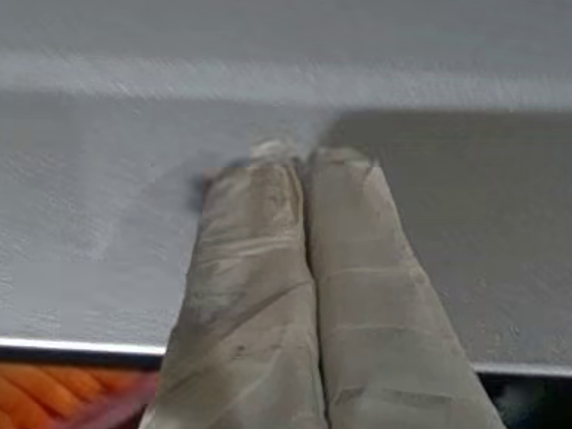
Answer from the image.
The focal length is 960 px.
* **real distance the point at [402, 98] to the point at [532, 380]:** 0.053 meters.
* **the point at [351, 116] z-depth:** 0.167 meters.
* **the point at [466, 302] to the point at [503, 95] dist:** 0.040 meters.
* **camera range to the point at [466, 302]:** 0.154 meters.
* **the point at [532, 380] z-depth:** 0.152 meters.
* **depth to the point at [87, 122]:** 0.164 meters.
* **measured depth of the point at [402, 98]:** 0.170 meters.
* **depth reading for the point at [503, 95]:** 0.172 meters.
